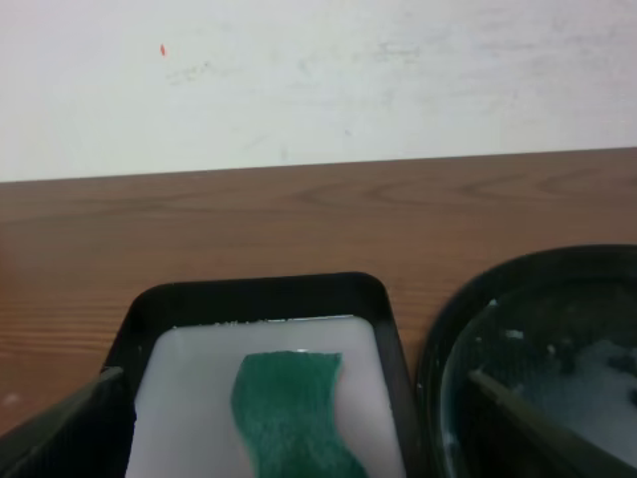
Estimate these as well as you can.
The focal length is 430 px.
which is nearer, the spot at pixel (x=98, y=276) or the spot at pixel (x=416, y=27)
spot at pixel (x=98, y=276)
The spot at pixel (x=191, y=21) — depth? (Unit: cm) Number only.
50.7
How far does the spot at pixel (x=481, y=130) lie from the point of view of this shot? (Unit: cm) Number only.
58.7
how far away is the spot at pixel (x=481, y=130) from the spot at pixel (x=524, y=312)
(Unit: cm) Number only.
32.5
